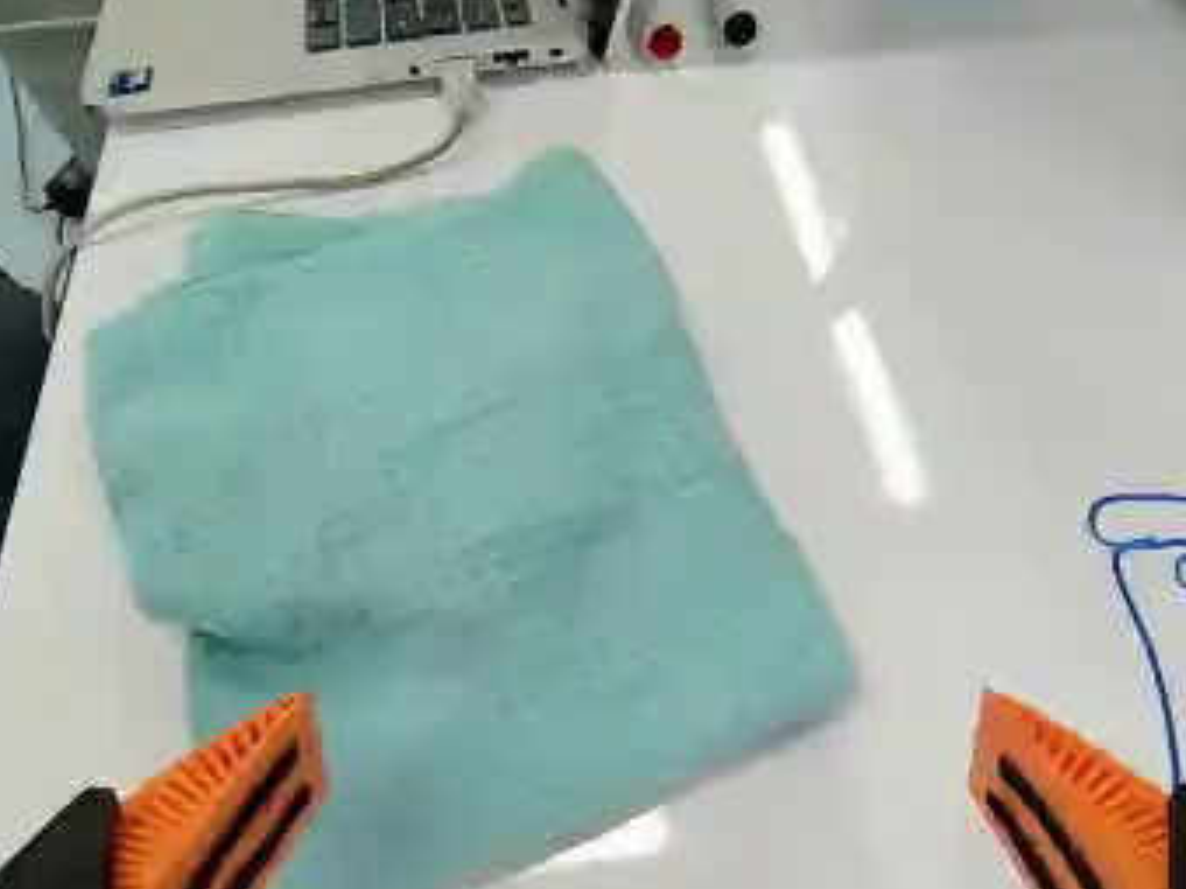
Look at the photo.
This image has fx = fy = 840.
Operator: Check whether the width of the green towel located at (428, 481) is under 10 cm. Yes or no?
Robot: no
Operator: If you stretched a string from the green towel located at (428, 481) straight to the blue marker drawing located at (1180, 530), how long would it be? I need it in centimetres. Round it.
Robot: 23 cm
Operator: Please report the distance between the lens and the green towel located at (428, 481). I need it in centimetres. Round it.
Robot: 23 cm
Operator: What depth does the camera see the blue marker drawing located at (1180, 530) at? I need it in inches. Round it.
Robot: 10 in
